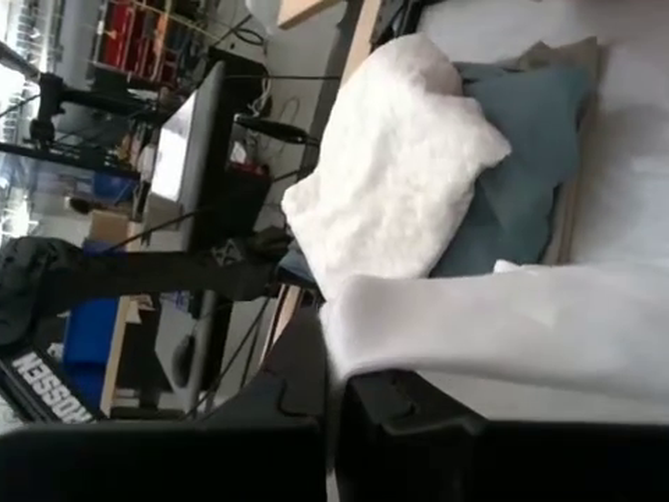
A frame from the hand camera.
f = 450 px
> the white cloth at (377, 208) vs the dark teal-green cloth garment at (531, 99), which is further away
The white cloth
> The white cloth at (377, 208) less wide than 10 centimeters?
No
